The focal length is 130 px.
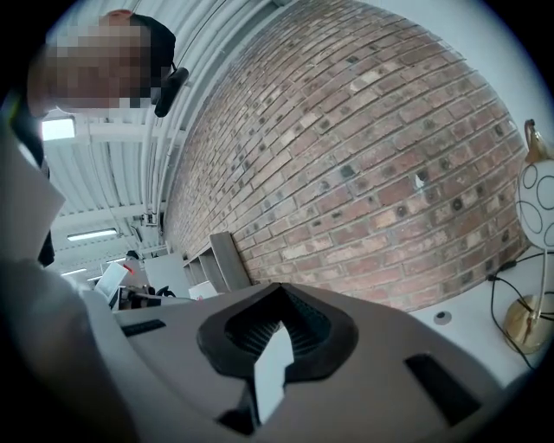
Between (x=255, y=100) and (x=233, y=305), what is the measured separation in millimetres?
804

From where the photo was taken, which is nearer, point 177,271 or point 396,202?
point 396,202

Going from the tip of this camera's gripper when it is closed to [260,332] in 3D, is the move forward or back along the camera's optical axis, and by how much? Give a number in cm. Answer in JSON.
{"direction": "back", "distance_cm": 3.0}

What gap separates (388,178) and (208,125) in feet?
3.896

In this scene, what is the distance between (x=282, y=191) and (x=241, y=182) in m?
0.261

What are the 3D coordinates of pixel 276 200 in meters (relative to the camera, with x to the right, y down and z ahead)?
(-0.015, -0.083, 0.536)

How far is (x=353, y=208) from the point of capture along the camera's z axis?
37.1 centimetres

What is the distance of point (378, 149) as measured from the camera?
29.8 centimetres

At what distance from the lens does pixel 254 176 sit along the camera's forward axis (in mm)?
588

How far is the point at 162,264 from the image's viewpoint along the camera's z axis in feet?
4.066

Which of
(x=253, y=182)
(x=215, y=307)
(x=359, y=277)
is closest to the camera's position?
(x=215, y=307)

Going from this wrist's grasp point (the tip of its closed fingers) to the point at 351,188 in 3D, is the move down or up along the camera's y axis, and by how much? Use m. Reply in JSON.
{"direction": "up", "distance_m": 0.151}

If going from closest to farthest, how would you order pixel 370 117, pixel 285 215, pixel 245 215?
pixel 370 117 → pixel 285 215 → pixel 245 215

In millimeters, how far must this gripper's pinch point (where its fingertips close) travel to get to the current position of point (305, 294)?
34

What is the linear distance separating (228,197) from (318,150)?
549mm

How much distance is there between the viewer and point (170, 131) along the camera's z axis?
1046 mm

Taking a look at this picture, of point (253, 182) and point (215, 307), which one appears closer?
point (215, 307)

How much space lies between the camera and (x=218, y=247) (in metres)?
0.667

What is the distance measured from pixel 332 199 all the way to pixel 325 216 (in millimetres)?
63

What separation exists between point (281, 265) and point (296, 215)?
0.785 feet

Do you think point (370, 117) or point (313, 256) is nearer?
point (370, 117)

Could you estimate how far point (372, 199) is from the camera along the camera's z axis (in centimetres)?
33.5

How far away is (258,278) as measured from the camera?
0.686 m

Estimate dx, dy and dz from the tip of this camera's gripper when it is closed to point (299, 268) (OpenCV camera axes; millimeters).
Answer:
(88, 146, 412)

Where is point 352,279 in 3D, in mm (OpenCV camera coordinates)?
(250, 206, 397)

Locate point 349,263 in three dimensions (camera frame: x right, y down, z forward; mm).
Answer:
(232, 145, 400)

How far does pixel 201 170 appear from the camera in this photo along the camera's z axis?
93.1 cm
